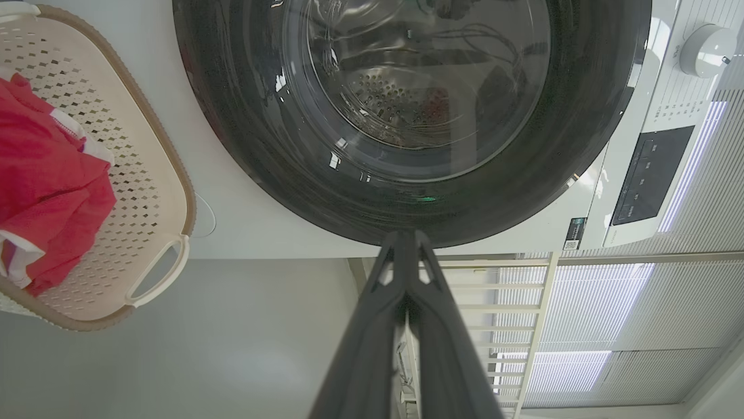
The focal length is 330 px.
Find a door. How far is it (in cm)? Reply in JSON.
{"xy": [592, 82], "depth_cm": 34.6}
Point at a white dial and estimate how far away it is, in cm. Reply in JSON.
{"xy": [707, 49], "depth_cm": 35.3}
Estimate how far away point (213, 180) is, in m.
0.470
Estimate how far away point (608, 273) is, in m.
1.947
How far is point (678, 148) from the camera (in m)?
0.440
